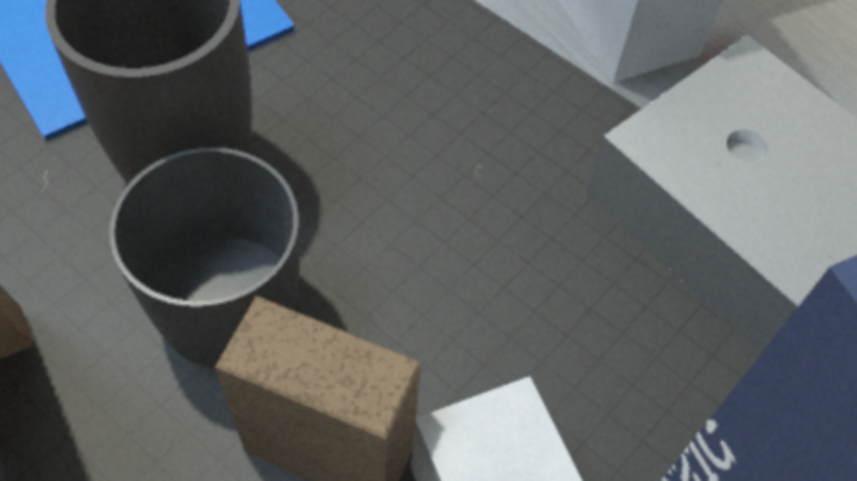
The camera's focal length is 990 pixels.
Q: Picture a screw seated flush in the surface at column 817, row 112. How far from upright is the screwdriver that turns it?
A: 0 degrees
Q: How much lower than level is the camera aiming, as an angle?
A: 58 degrees
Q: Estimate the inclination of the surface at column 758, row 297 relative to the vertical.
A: 0 degrees
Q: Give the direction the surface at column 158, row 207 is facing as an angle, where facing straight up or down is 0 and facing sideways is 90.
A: 87 degrees
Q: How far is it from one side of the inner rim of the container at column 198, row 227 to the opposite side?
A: 5 cm
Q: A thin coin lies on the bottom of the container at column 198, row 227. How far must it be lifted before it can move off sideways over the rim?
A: 4 cm
